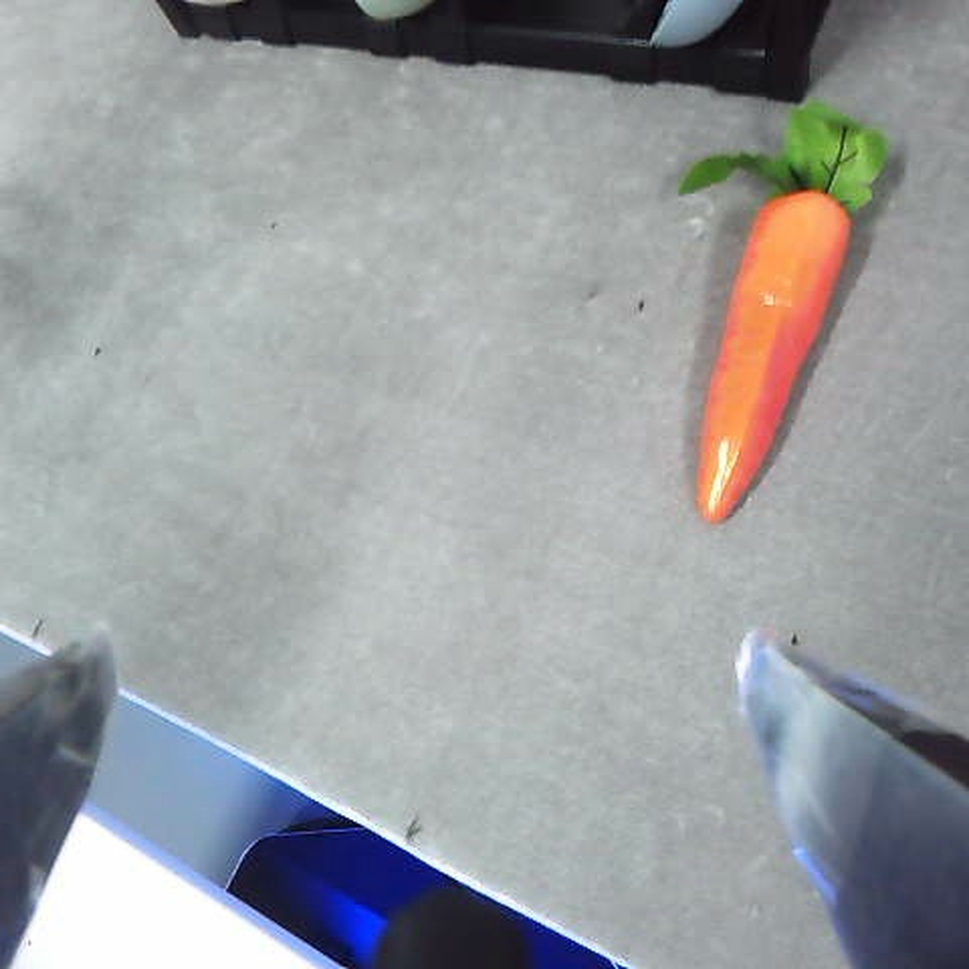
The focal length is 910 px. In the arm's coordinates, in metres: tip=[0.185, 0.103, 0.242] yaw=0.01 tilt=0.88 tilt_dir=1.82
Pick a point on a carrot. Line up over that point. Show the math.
Carrot: pixel (826, 170)
Spot straight below the gripper: (603, 835)
Gap right in the picture ≈ 0.118 m
Gap up in the picture ≈ 0.254 m
Picture right, in the arm's axes = (cos(yaw), sin(yaw)) = (cos(0.01), sin(0.01)) = (1.000, 0.010)
Picture up, in the arm's axes = (-sin(yaw), cos(yaw)) = (-0.010, 1.000)
Move = gap right · picture right + gap up · picture up = 0.118 · (1.000, 0.010) + 0.254 · (-0.010, 1.000) = (0.115, 0.255) m
New position = tip + move = (0.185, 0.103) + (0.115, 0.255) = (0.300, 0.358) m
Distance to move = √(0.115² + 0.255²) = 0.280 m
Lined up already (within 0.02 m)? 0.280 ≥ 0.02, so no
